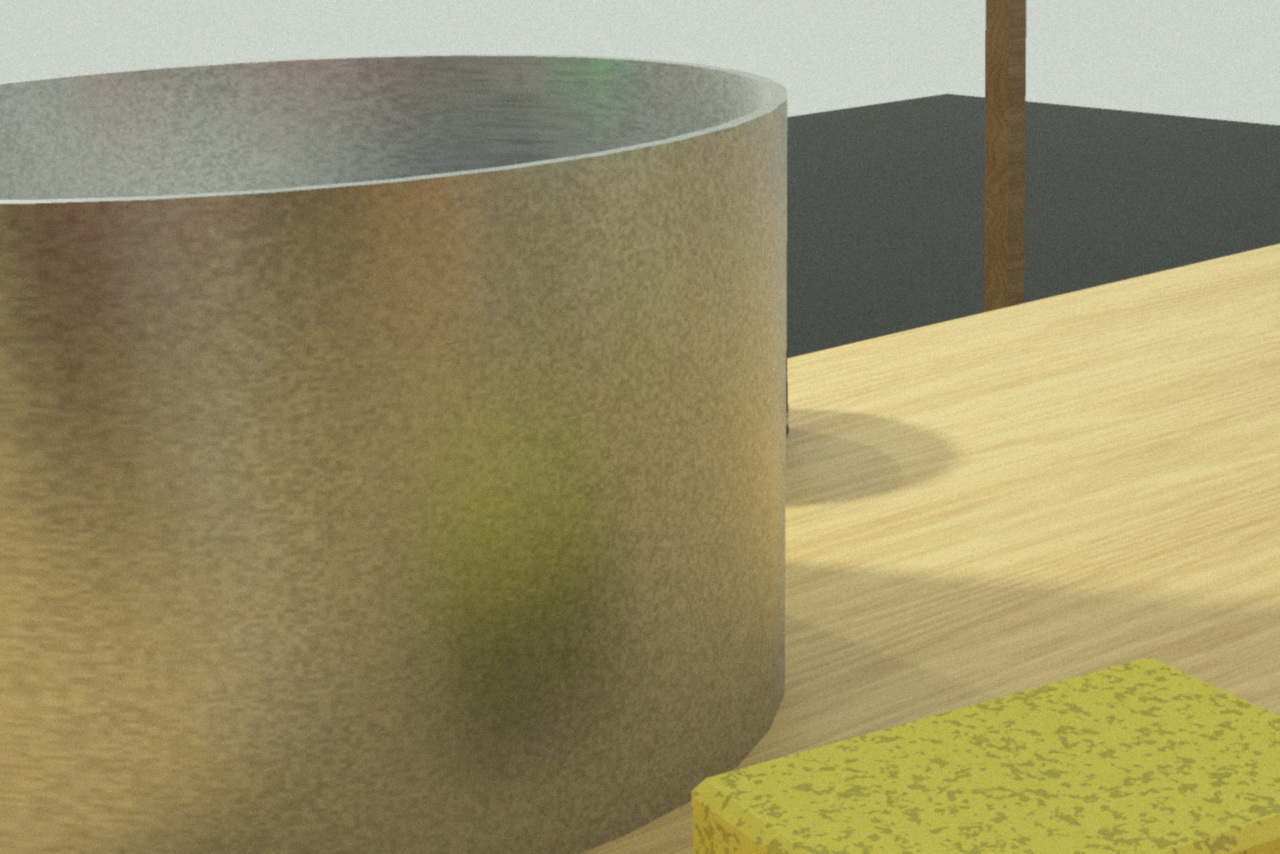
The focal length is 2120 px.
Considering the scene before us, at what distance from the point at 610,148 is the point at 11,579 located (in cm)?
19.2

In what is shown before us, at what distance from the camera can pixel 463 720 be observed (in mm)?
333

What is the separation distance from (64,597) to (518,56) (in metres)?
0.202

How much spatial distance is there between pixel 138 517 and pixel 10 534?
21 millimetres

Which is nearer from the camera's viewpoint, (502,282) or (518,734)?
(502,282)

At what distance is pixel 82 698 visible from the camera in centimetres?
32.3

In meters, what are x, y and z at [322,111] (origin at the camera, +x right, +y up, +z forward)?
(-0.074, 0.073, 0.492)

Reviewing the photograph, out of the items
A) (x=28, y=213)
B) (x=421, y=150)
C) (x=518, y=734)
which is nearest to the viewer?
(x=28, y=213)

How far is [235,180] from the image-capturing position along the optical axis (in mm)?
493

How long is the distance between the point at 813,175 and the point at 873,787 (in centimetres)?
488.5

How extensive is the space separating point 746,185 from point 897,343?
0.337 m

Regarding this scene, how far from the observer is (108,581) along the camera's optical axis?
31.7 cm

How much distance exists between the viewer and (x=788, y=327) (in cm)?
356.7

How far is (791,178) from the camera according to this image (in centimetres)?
508.7

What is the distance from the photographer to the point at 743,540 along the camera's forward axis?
372 millimetres

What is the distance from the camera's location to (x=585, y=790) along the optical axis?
1.145ft

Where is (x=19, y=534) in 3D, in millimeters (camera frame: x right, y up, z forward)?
(-93, -16, 317)

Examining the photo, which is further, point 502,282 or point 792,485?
point 792,485

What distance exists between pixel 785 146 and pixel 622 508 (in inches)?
3.17

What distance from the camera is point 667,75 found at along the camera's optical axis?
1.476 feet

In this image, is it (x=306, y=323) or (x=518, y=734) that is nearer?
(x=306, y=323)

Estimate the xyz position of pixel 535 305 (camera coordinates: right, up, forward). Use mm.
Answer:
(-16, 18, 322)

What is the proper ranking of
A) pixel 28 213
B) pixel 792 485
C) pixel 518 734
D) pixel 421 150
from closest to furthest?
1. pixel 28 213
2. pixel 518 734
3. pixel 421 150
4. pixel 792 485
